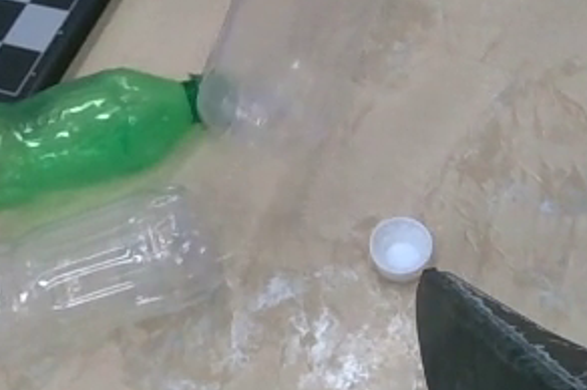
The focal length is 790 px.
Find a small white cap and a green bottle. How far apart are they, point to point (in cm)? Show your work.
Small white cap: pixel (401, 246), depth ~ 39.9 cm
Green bottle: pixel (91, 129), depth ~ 43.4 cm
Gap in the image plane ~ 17.4 cm
Depth gap = 43.4 - 39.9 = 3.5 cm
Total distance = sqrt(gap in the image plane**2 + depth gap**2) = sqrt(17.4**2 + 3.5**2) = 17.7 cm
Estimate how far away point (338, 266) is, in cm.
40.9
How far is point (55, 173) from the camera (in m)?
0.44
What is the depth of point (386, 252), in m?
0.40
